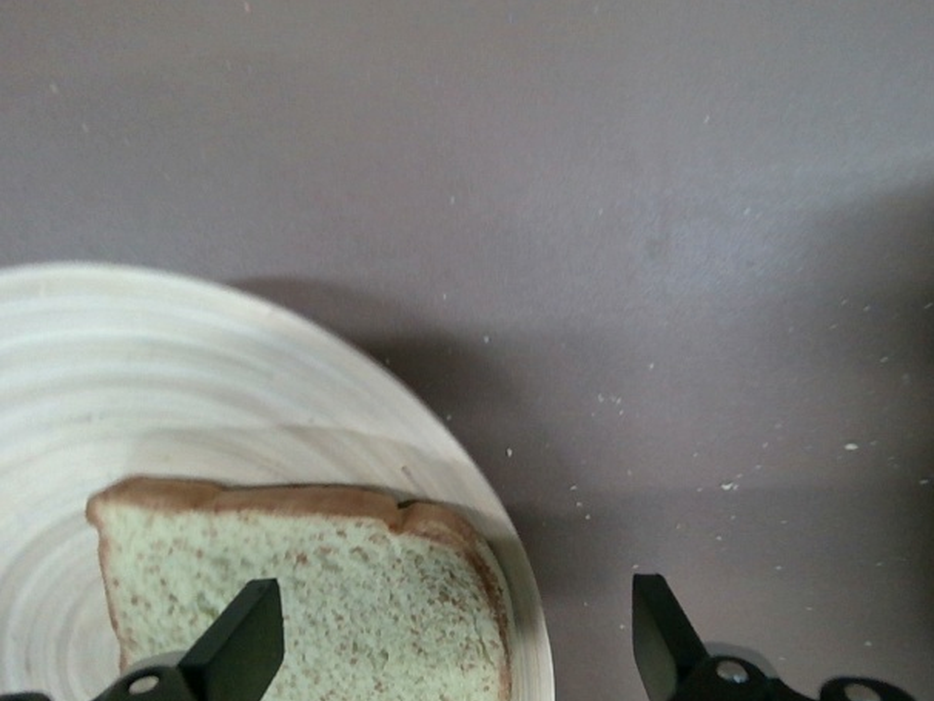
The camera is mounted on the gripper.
**Question:** Can you tell me whether moving the gripper 10 millimetres forward would leave its fingertips short of the bread slice at column 395, row 603?
**Answer:** yes

**Question:** Is the straight-line separation between the plate at column 139, row 372 and the gripper's fingertips more than 100 millimetres?
**Answer:** yes

**Question:** If the bread slice at column 395, row 603 is moved to line up with the still gripper, must that move be to the right?
**Answer:** yes

**Question:** Which vertical direction in the image is the plate at column 139, row 372 from the bread slice at column 395, row 603? Answer up or down.
**Answer:** up

